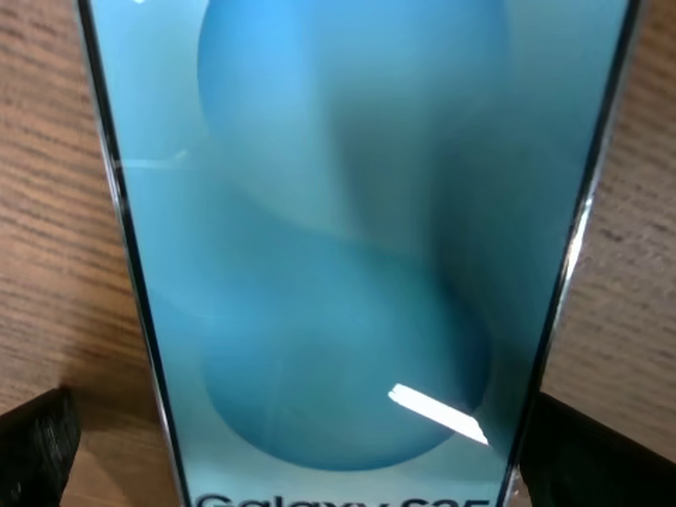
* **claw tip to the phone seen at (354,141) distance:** 0.059 m
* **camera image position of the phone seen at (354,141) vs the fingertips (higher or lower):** higher
